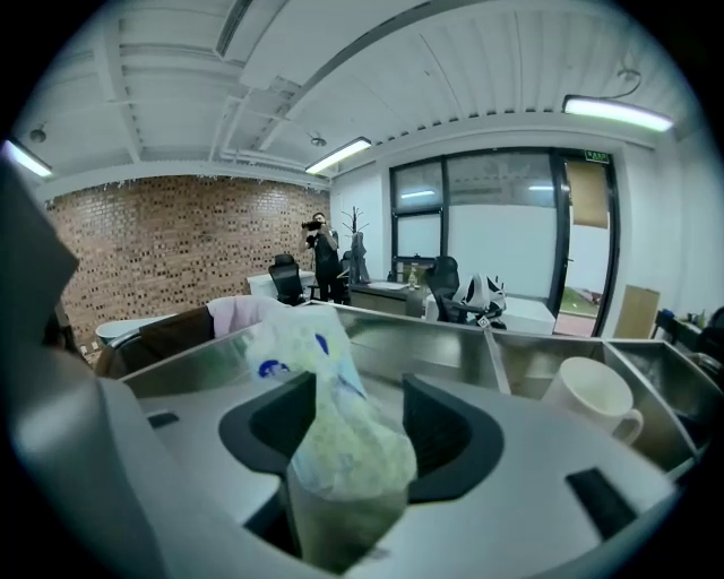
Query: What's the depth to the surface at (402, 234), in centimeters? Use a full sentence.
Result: From the lens, the surface at (402, 234) is about 302.5 cm away.
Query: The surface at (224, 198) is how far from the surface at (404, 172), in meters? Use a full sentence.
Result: The actual distance between the surface at (404, 172) and the surface at (224, 198) is close to 3.137 m.
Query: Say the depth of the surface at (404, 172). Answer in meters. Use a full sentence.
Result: The z-distance from the camera to the surface at (404, 172) is 2.697 m.
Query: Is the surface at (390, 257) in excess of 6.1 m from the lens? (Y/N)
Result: N
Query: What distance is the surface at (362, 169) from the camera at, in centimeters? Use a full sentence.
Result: The surface at (362, 169) appears at a camera distance of 287.3 cm.
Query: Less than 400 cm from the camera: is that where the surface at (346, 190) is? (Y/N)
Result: Y
